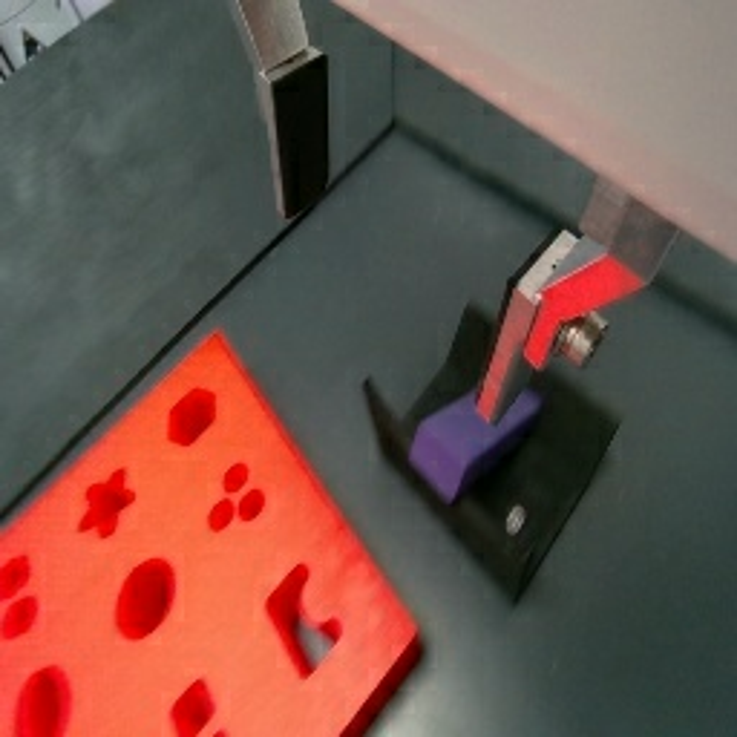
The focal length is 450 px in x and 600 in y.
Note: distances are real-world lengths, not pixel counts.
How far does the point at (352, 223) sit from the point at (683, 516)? 33 cm
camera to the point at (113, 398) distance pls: 41 cm
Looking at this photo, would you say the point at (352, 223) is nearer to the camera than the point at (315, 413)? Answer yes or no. no
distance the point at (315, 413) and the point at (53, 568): 20 cm
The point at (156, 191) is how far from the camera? 41 cm
